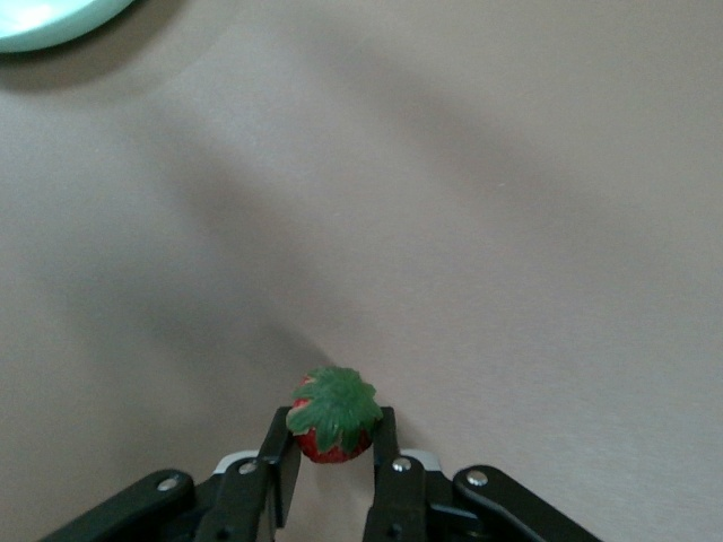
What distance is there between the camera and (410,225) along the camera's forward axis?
0.694 ft

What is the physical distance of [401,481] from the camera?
0.360 feet

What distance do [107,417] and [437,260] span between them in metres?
0.169

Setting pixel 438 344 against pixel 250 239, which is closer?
pixel 438 344

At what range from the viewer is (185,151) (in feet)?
0.784

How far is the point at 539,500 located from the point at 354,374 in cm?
7.2

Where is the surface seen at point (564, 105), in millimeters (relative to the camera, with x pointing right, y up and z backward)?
(101, 85, -220)

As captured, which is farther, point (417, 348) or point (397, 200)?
point (397, 200)

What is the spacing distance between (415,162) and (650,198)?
11.1 centimetres

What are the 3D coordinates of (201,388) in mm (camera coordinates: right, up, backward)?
(-74, -53, -199)

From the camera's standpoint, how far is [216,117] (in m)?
0.243

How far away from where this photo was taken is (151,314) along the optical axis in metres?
0.213

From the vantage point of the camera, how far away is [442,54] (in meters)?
0.237

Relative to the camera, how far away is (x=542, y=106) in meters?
0.221

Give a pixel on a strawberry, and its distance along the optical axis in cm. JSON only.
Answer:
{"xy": [332, 416], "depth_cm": 13.8}

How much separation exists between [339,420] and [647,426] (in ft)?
0.423

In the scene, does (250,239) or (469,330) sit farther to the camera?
(250,239)

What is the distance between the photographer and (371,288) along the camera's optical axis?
0.205 meters
